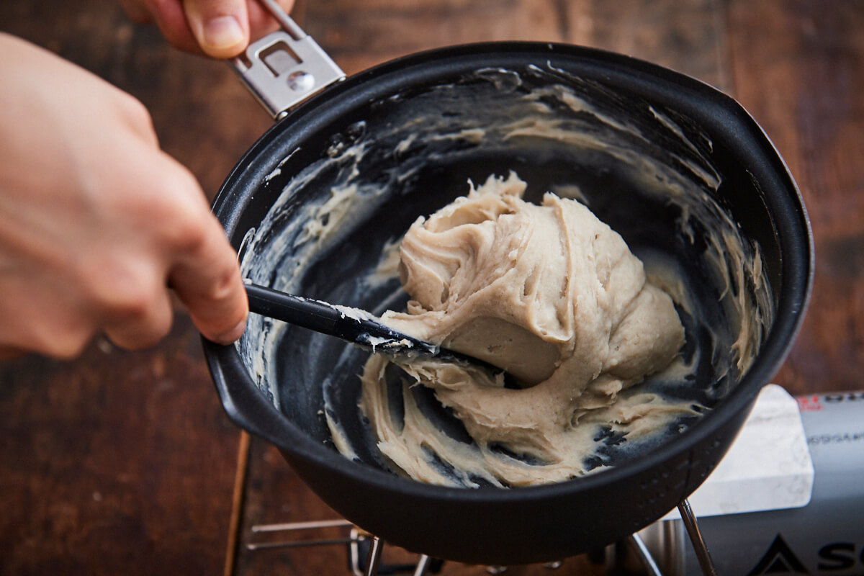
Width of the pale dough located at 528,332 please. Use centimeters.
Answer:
roughly 9.7 centimeters
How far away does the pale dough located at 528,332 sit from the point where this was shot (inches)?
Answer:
roughly 13.7 inches
